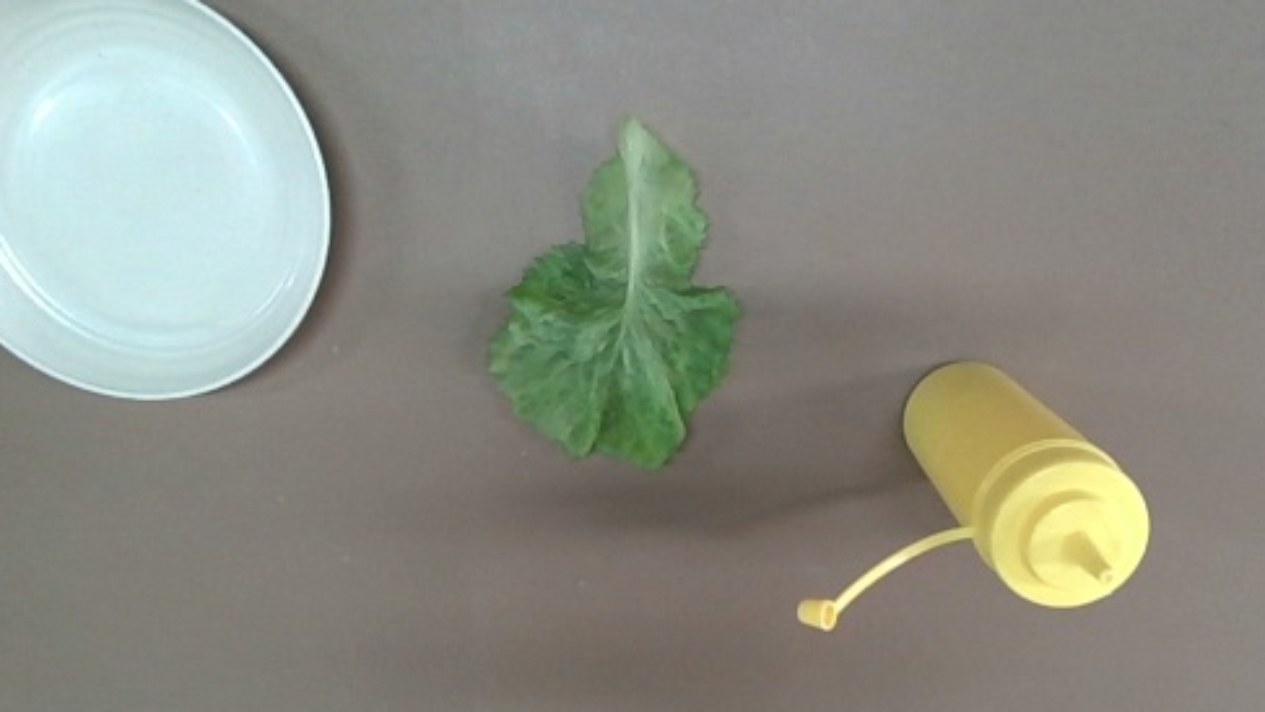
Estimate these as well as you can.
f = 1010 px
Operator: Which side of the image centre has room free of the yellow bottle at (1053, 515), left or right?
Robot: Left.
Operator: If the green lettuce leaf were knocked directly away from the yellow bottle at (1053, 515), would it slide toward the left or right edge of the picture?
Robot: Left.
